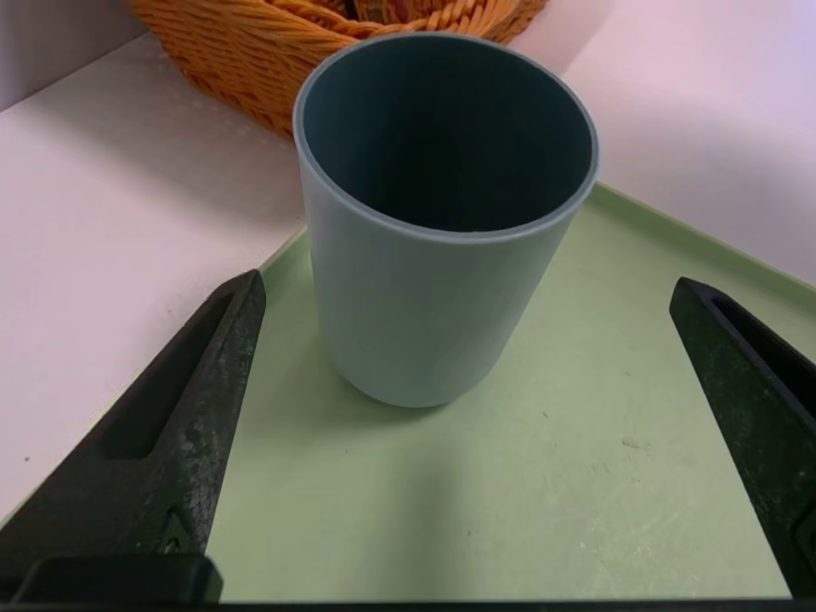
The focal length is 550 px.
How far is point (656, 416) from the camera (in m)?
0.21
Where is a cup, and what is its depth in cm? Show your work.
Position in the image: (446, 133)
Opposite edges: (431, 33), (478, 382)
Size in pixels = √((478 - 431)² + (382 - 33)²) = 352 px
Actual size ≈ 10.8 cm
Distance from the camera = focal length × actual size / size in pixels = 550 × 10.8 / 352 = 16.9 cm
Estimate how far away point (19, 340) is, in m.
0.20
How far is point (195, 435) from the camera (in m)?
0.08
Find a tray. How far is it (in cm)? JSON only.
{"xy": [548, 490], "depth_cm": 18.9}
